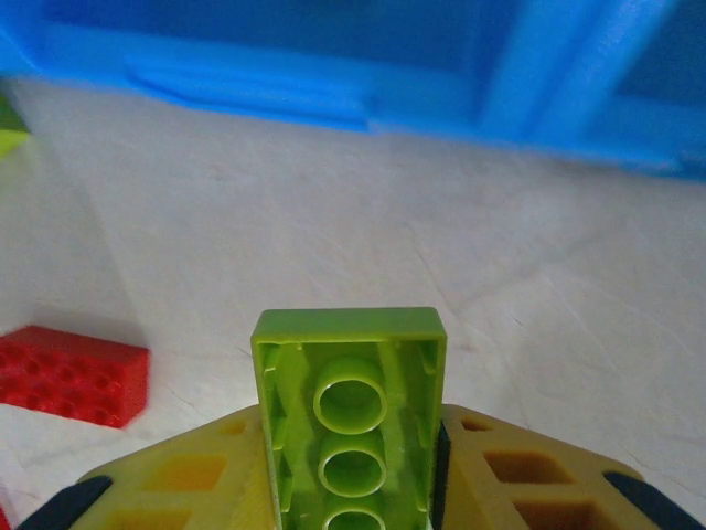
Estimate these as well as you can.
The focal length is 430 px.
In terms of distance to the camera, between point 353,342 and point 655,494 the larger belongs to point 353,342.
The nearer to the camera, of point 490,261 and the held lime brick seen at 351,366, is the held lime brick seen at 351,366.
The distance between the lens and point 594,225 is 0.169m.
Ranking point 558,298 and point 350,499 by depth, the farther comes out as point 558,298.
The distance between the lens and point 631,447 is 0.183m.
The Euclidean distance from the held lime brick seen at 351,366 to point 594,225 measures 0.137m.
The 3D distance between point 558,298 and point 350,499 comes to 0.127m.
The straight-line distance between point 353,342 and point 490,261 is 0.114m.
